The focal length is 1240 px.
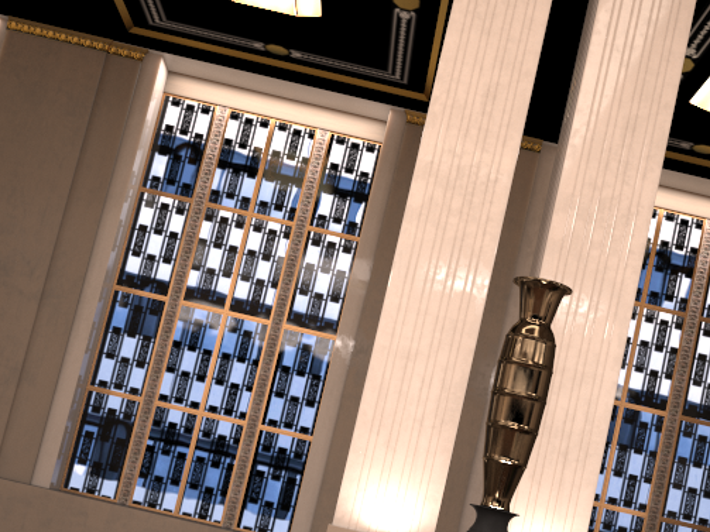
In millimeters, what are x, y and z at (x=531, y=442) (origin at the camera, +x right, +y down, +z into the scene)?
(1037, 1037, 7224)

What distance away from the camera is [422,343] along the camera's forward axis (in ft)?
28.5

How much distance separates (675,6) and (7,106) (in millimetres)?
9567

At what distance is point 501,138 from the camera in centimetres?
899

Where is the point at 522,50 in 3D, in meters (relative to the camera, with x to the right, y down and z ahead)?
(1.22, -1.56, 9.12)

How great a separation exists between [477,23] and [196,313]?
796cm

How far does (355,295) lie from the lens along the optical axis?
15643mm

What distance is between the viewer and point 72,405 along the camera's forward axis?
50.6 ft

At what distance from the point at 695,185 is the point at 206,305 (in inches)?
258

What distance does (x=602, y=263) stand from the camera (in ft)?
28.9

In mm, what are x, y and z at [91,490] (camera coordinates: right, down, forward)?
(-3345, 2849, 15709)

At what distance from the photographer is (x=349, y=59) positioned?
15262mm

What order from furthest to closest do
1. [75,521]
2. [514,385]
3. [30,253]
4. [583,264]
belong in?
[30,253], [75,521], [583,264], [514,385]

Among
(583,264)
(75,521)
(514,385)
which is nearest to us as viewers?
(514,385)

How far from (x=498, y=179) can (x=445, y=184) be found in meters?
0.39

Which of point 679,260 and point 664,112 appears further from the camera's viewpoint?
point 679,260

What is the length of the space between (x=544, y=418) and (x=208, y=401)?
804 centimetres

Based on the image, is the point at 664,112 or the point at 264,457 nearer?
the point at 664,112

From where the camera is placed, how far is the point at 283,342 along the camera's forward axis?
1610cm

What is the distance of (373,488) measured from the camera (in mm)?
8486

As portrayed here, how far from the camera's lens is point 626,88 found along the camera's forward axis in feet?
29.8

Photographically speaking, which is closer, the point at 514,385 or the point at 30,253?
the point at 514,385

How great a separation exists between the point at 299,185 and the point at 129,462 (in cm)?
421
